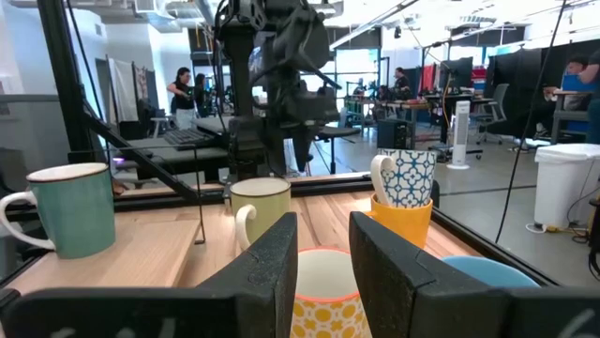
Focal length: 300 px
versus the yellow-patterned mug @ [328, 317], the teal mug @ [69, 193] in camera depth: farther
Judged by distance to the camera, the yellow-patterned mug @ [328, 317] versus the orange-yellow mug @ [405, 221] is closer.
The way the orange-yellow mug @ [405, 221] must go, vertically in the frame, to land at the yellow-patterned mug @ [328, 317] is down.
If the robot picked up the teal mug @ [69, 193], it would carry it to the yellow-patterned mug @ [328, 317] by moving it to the right in the frame.
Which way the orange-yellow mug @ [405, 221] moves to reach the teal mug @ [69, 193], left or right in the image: left.
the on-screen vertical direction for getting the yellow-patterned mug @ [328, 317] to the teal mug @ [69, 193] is up
